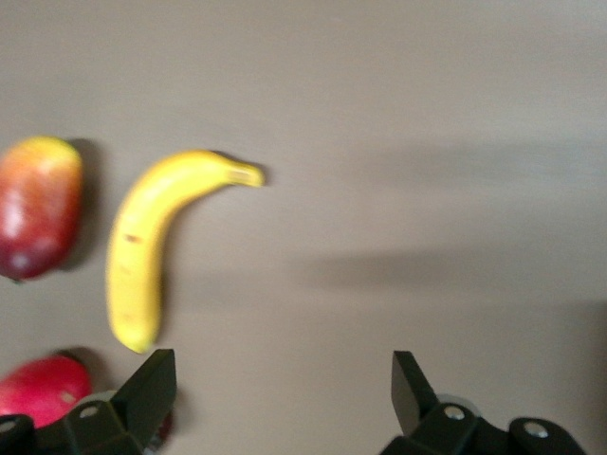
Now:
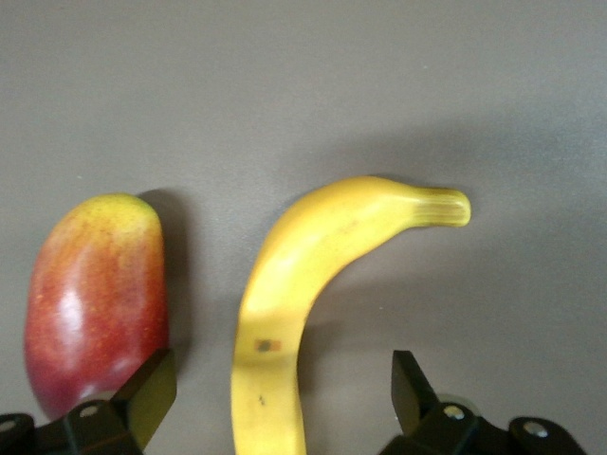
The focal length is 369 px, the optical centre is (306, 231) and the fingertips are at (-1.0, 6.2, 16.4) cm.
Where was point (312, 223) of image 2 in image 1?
[166, 173]
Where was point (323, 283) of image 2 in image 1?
[173, 209]
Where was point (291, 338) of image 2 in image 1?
[148, 237]
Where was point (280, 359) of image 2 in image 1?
[140, 248]
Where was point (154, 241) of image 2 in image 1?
[74, 170]
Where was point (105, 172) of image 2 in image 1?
[47, 119]
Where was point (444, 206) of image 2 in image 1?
[244, 174]
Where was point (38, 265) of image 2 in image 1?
out of view
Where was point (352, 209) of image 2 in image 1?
[190, 169]
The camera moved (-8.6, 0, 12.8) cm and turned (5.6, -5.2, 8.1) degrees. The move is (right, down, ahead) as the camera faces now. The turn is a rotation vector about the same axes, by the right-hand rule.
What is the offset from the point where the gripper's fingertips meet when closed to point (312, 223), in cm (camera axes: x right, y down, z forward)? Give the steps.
In image 1: (166, 173)
Lens distortion: small
Corrected for the turn = (166, 173) rotated by (-5.6, 5.2, -8.1) degrees = (200, 228)
Disparity in x = 200 - 312 = -112 px
Pixels from centre = 200 - 306 = -106 px
Depth = (focal length * move right - pixels from centre * move ahead) / disparity = (369 * (-8.6) - (-106) * 12.8) / (-112) = (-3173.4 - (-1356.8)) / (-112) = -1816.6 / (-112) = 16.2 cm
Right of the camera = (x - centre x) * depth / focal length = (312 - 306) * 16.2 / 369 = 0.3 cm
Down from the camera = (y - centre y) * depth / focal length = (223 - 231) * 16.2 / 369 = -0.4 cm
From the fingertips = (right, down, depth) - fingertips = (0.3, -0.4, 16.2) - (-1.0, 6.2, 16.4) = (1.3, -6.6, -0.2) cm
Between the fingers? no
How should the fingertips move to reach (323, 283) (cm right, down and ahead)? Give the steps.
In image 1: (173, 209)
Lens distortion: small
Corrected for the turn = (173, 209) rotated by (-5.6, 5.2, -8.1) degrees = (210, 261)
Disparity in x = 210 - 323 = -113 px
Pixels from centre = 210 - 306 = -96 px
Depth = (focal length * move right - pixels from centre * move ahead) / disparity = (369 * (-8.6) - (-96) * 12.8) / (-113) = (-3173.4 - (-1228.8)) / (-113) = -1944.6 / (-113) = 17.2 cm
Right of the camera = (x - centre x) * depth / focal length = (323 - 306) * 17.2 / 369 = 0.8 cm
Down from the camera = (y - centre y) * depth / focal length = (283 - 231) * 17.2 / 369 = 2.4 cm
From the fingertips = (right, down, depth) - fingertips = (0.8, 2.4, 17.2) - (-1.0, 6.2, 16.4) = (1.8, -3.8, 0.8) cm
Between the fingers? no
